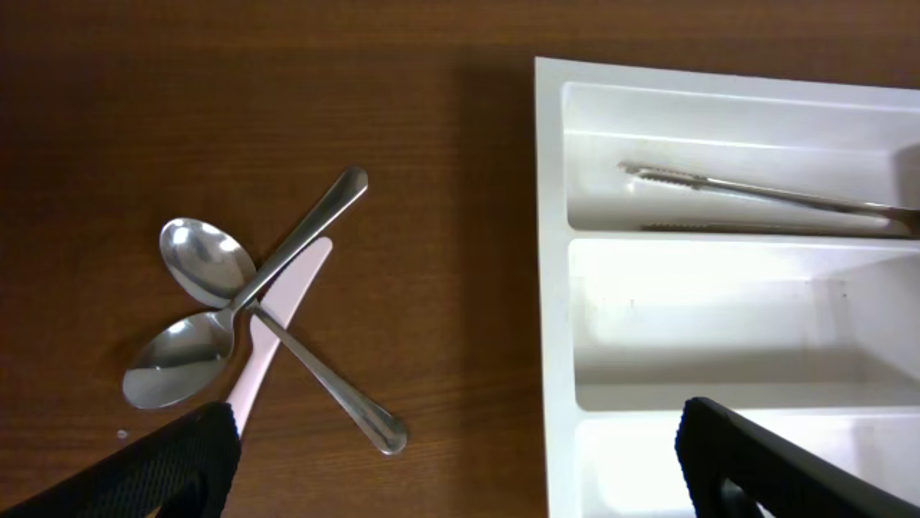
How far into the scene is the pale pink utensil at column 285, row 294, counting from the camera in inches? Number only. -> 11.5
Does the pale pink utensil at column 285, row 294 lie left or right of the jaws? -> left
In this picture, how far from the camera is the thin metal handle at column 350, row 186 in inches? Number only. -> 12.4
How much do the fingers need to go left or right to get in line with the thin metal handle at column 350, row 186 in inches? Number only. Positive means right. -> -2.9
